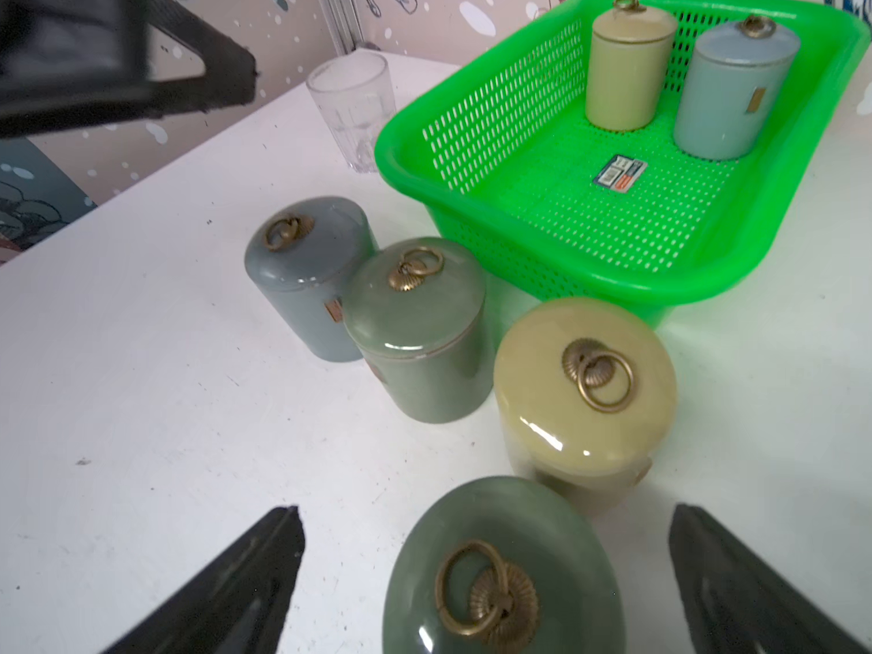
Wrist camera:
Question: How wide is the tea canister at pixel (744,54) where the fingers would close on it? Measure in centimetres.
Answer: Roughly 7.8 cm.

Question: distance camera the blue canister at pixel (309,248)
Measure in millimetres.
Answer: Its depth is about 232 mm.

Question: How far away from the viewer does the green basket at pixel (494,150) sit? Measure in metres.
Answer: It's about 0.382 m away.

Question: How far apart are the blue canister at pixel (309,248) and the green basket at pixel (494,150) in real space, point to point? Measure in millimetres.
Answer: I'd say 218 mm.

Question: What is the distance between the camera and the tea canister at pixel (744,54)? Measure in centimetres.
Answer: It's 31.6 cm away.

